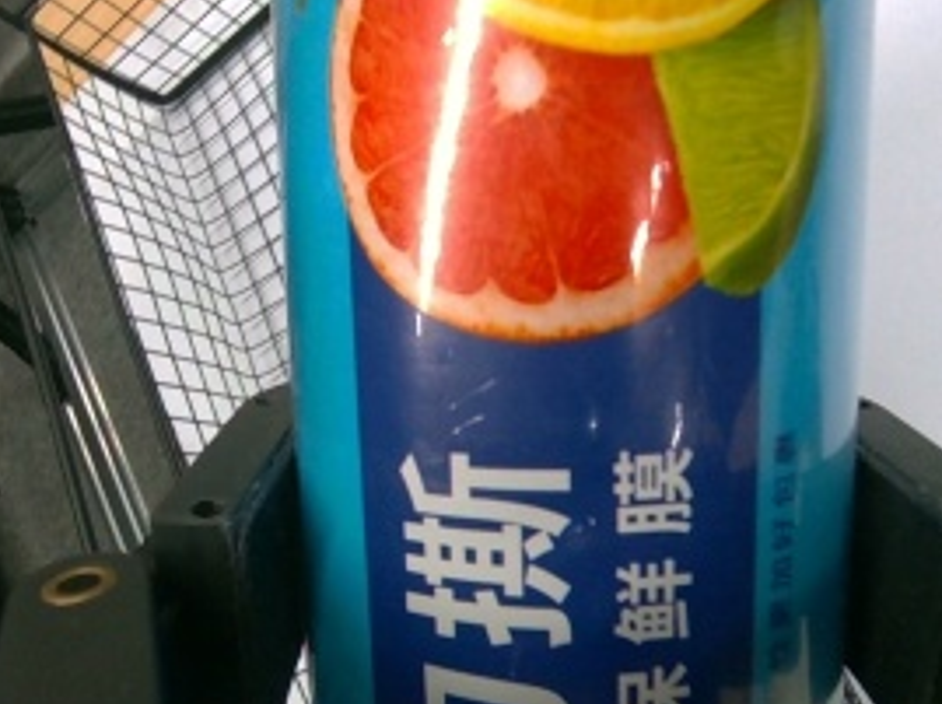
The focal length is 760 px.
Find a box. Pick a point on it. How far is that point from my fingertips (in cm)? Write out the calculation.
Where the fingertips would meet: pixel (541, 439), depth ≈ 11.4 cm
Box: pixel (576, 495), depth ≈ 6.2 cm
Forward = object depth − fingertip depth = 6.2 − 11.4 = -5.2 cm
Right of the fingertips ≈ -0.1 cm
Down from the fingertips ≈ 0.1 cm
Total distance = √(forward² + right² + down²) = √((-5.2)² + (-0.1)² + 0.1²) = 5.2 cm
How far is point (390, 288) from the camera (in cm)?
6.4
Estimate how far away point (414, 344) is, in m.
0.064
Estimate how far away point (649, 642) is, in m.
0.064
